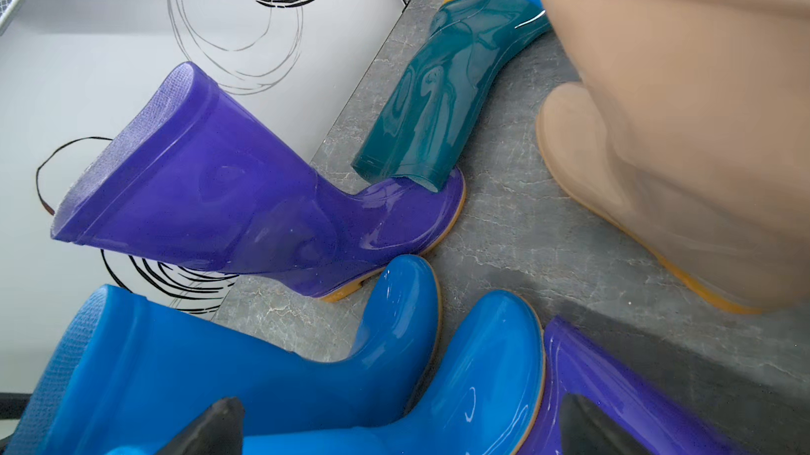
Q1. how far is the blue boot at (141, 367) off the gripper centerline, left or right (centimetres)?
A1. Left 12.1 centimetres

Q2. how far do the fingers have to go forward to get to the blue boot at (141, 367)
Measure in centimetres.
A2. 4.6 centimetres

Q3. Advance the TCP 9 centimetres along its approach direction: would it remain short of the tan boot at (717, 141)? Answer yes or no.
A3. No

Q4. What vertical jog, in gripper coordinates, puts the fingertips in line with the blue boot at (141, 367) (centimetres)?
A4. Down 3.6 centimetres

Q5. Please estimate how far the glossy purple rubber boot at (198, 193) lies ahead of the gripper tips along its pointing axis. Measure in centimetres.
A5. 16.7 centimetres

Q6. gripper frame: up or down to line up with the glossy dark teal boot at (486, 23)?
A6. Up

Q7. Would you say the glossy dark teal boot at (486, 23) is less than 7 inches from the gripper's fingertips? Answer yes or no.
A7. No

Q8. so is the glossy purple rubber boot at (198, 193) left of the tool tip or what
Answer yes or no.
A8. Yes

